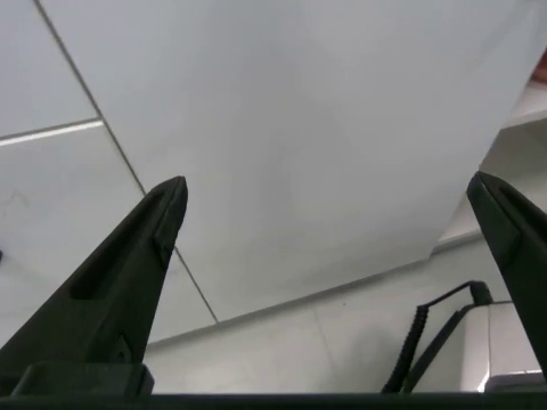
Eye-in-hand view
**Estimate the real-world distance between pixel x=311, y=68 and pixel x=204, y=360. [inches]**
22.7 inches.

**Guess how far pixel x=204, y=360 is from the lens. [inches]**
26.6 inches.

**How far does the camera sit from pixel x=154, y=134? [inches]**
10.7 inches.

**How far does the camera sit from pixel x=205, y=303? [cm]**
51.7 centimeters.

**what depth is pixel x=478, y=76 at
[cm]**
31.9 centimeters.

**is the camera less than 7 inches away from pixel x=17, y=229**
No.

